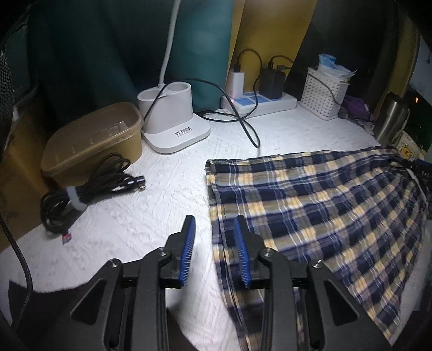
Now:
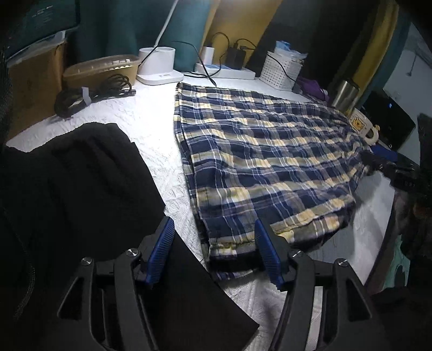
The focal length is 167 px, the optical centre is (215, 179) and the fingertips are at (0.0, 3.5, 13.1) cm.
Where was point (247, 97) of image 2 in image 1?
[307, 167]
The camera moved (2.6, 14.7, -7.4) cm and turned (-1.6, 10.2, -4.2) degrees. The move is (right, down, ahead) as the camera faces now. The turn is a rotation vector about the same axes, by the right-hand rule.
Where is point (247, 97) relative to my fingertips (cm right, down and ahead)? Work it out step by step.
Same point in image 1: (307, 167)
Lens distortion: too large to triangulate
Depth ~ 29.7 cm
Right of the camera ~ 6.5 cm
Down from the camera ~ -16.0 cm
From the fingertips = (right, down, depth) - fingertips = (6.5, -16.0, 29.7) - (0.0, 3.5, 13.1) = (6.5, -19.5, 16.6) cm
Between the fingers? no
